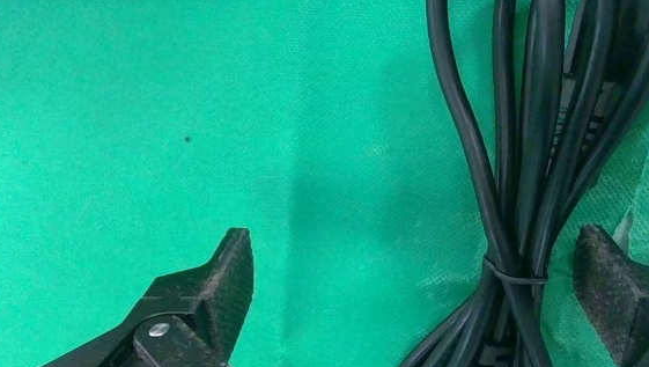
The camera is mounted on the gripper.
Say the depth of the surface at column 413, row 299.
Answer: The estimated depth of the surface at column 413, row 299 from the camera is 20.8 cm.
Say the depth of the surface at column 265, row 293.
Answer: The estimated depth of the surface at column 265, row 293 from the camera is 22.1 cm.
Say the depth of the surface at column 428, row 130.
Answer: The estimated depth of the surface at column 428, row 130 from the camera is 18.8 cm.
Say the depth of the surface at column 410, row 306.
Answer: The estimated depth of the surface at column 410, row 306 from the camera is 21.0 cm.
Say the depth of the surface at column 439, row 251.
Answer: The estimated depth of the surface at column 439, row 251 from the camera is 20.1 cm.
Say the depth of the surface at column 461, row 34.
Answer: The estimated depth of the surface at column 461, row 34 from the camera is 17.8 cm.
